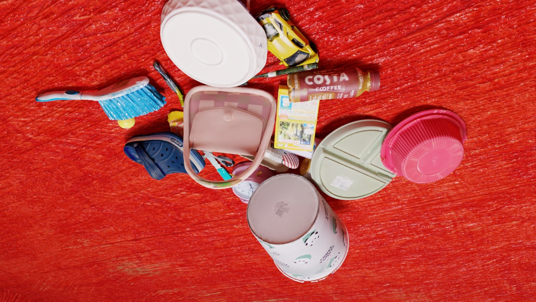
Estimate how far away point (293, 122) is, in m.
0.807
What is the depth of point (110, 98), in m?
0.834
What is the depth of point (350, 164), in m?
0.886
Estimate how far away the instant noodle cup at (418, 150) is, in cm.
84.1
